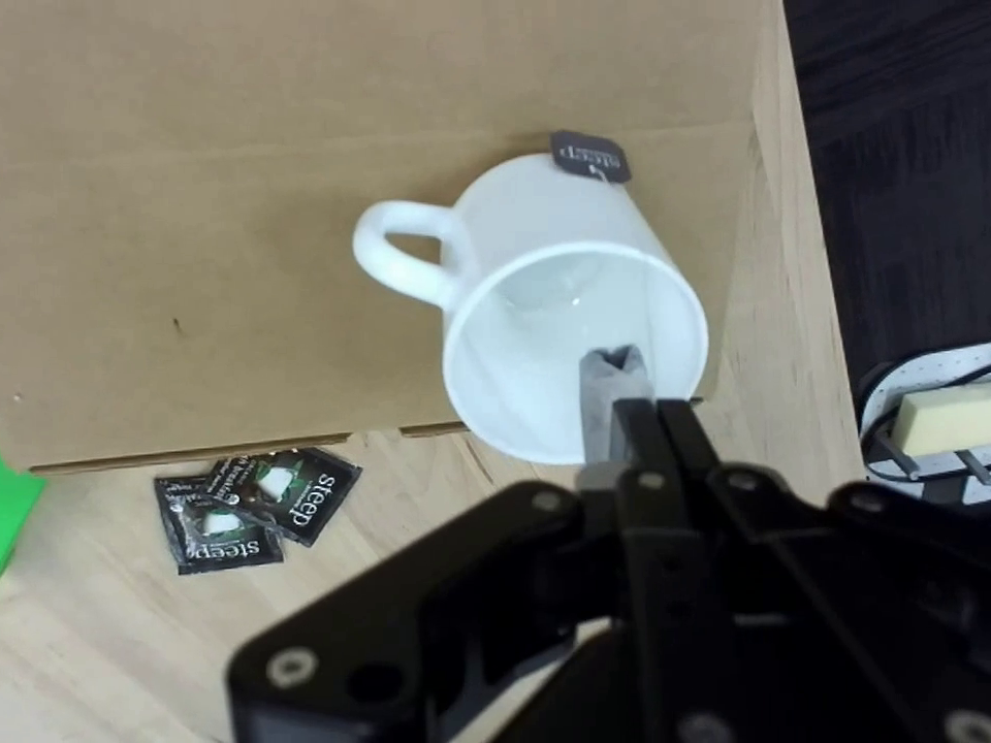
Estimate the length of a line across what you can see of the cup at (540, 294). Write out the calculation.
Physical span: about 7.3 cm
Opposite edges: (443, 358), (647, 225)
Apparent span = sqrt((647 - 443)^2 + (358 - 225)^2) = 244 px
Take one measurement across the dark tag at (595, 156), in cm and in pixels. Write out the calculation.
Physical span: about 2.9 cm
Opposite edges: (550, 146), (627, 164)
Apparent span = sqrt((627 - 550)^2 + (164 - 146)^2) = 79 px
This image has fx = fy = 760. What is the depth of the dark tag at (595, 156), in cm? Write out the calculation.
Depth = focal length * physical span / apparent span = 760 * 2.9 / 79 = 27.9 cm
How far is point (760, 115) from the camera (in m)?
0.365
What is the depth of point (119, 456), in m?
0.335
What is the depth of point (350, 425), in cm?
34.1
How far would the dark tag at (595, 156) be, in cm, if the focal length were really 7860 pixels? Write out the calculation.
Depth = focal length * physical span / apparent span = 7860 * 2.9 / 79 = 288.5 cm
